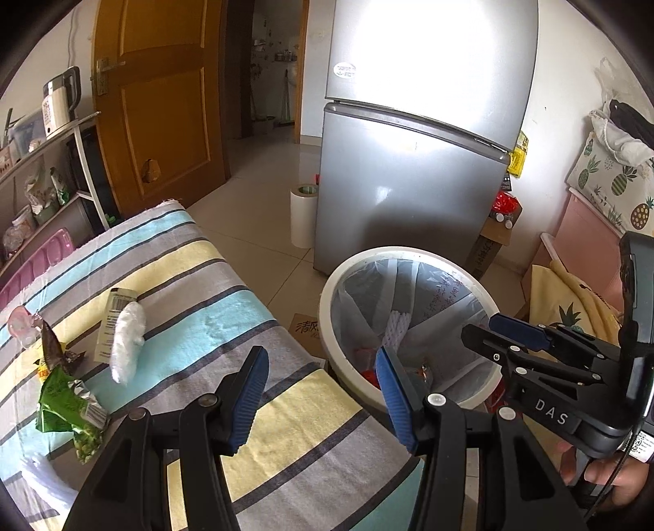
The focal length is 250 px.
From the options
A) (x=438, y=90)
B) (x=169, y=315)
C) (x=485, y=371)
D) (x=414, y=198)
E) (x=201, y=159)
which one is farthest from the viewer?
(x=201, y=159)

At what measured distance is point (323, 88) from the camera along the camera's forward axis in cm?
177.6

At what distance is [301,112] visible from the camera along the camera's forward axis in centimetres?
202.7

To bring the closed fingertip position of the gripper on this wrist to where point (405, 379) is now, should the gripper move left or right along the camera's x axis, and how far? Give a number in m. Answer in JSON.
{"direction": "right", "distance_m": 0.032}

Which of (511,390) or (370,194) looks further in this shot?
(370,194)

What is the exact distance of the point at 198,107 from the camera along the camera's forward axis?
995 mm

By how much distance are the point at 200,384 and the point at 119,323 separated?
3.42 inches

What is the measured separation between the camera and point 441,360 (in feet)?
1.192

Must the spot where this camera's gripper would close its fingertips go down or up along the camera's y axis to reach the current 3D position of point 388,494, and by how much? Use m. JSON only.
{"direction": "down", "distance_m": 0.099}

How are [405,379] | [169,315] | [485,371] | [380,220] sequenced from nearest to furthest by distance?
[405,379] < [169,315] < [485,371] < [380,220]

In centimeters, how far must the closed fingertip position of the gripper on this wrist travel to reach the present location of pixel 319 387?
5.4

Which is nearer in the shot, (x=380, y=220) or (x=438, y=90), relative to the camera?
(x=438, y=90)

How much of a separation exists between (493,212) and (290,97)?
334.3cm

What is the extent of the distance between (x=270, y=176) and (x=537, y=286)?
1659 mm

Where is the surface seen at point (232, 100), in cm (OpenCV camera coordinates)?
(-99.5, -199.9, 202.9)

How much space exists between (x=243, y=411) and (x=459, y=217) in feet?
2.162

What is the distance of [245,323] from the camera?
20.1 cm

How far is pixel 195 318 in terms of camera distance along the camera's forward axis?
0.198m

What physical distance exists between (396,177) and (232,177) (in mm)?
1405

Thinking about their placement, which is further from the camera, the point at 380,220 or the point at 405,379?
the point at 380,220

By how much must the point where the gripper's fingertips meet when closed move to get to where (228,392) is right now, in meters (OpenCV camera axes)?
(-0.035, 0.004, -0.049)

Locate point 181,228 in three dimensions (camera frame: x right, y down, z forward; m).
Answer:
(-0.191, -0.077, 0.290)

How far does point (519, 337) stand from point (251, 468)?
21.6cm

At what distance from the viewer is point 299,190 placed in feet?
3.143

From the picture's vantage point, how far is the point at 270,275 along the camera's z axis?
94.9cm

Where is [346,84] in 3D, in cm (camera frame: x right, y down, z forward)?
(5.3, -48.5, 45.9)

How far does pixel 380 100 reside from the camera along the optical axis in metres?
0.459
